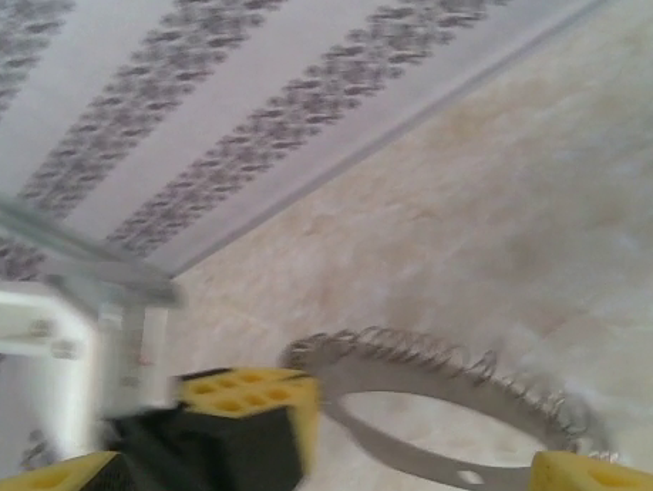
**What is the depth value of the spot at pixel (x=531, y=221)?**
About 414 mm.

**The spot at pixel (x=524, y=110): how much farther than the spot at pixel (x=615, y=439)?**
About 167 mm.

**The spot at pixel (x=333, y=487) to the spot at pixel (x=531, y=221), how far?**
About 257 mm.

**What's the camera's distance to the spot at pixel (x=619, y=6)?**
About 445 mm.

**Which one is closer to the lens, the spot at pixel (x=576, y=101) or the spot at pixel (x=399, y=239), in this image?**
The spot at pixel (x=576, y=101).

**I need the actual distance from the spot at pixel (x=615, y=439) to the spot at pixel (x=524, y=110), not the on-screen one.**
About 276 mm.

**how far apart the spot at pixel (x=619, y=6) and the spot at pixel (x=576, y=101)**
About 88 mm.

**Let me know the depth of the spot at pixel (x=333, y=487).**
About 437 mm.

